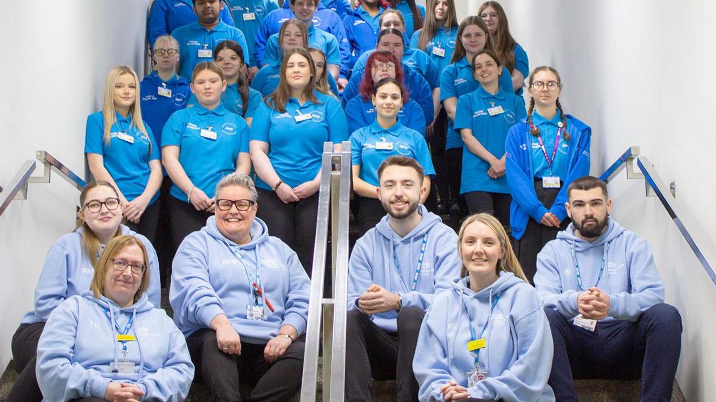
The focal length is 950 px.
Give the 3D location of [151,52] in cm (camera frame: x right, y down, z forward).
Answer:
(-143, -103, 650)

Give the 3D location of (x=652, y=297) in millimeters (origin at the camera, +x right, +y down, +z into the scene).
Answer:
(1238, 405, 4020)

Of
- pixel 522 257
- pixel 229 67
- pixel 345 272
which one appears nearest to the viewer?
pixel 345 272

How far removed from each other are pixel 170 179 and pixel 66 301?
1.81 m

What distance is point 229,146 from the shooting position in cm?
537

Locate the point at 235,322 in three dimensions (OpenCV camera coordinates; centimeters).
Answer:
(-51, 51, 395)

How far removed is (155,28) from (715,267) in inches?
187

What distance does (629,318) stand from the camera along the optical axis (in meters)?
3.97

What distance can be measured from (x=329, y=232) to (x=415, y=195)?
1.52 m

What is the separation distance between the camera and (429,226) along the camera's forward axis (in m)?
4.32

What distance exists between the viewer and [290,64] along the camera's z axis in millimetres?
5508

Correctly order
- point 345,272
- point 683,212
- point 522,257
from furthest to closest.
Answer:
point 522,257
point 683,212
point 345,272

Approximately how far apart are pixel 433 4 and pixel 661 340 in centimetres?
416

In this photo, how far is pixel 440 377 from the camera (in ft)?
11.5

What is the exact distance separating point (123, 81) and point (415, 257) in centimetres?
214

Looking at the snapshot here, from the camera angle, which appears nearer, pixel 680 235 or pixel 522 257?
pixel 680 235

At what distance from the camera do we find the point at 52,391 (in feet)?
10.9

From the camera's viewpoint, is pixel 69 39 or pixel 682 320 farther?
pixel 69 39

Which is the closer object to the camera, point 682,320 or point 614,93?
point 682,320

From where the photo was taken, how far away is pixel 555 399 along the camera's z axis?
3.60m

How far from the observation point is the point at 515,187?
5166 mm

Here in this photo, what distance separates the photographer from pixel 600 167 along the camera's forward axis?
564cm

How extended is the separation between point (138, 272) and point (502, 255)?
1.44 meters
